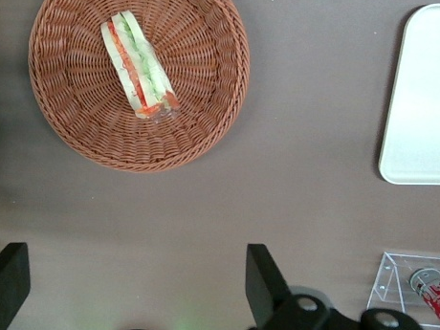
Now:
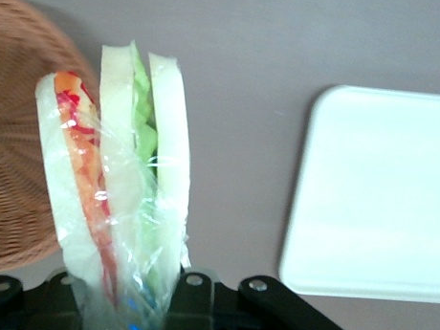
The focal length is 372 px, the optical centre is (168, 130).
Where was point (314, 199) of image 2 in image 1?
[407, 103]
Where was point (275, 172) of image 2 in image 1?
[373, 83]
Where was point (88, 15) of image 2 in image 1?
out of view
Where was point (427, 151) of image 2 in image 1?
out of view
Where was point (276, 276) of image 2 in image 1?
[377, 170]
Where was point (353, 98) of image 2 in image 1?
[439, 13]
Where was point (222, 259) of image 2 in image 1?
[330, 159]
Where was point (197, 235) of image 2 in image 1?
[309, 140]
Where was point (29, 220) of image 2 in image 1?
[182, 133]
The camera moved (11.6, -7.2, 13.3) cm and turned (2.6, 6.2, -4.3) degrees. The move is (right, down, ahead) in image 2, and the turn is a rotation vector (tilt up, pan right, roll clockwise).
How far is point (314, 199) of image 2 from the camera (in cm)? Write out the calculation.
In image 1: (407, 103)
Lens distortion: small
With the camera's turn undone = (407, 103) rotated by (-2.6, -6.2, 4.3) degrees = (354, 136)
Disparity in y = 136 - 199 = -63 px
Pixels from centre = 136 - 130 = 6 px
Depth = (focal length × move down - pixels from centre × move ahead) / disparity = (372 × (-7.2) - 6 × 13.3) / (-63) = (-2678.4 - 79.8) / (-63) = -2758.2 / (-63) = 43.8 cm
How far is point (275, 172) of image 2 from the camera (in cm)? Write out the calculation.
In image 1: (373, 83)
Lens distortion: small
With the camera's turn undone = (373, 83) rotated by (-2.6, -6.2, 4.3) degrees = (325, 115)
Disparity in y = 115 - 172 = -57 px
Pixels from centre = 115 - 130 = -15 px
Depth = (focal length × move down - pixels from centre × move ahead) / disparity = (372 × (-7.2) - (-15) × 13.3) / (-57) = (-2678.4 - (-199.5)) / (-57) = -2478.9 / (-57) = 43.5 cm
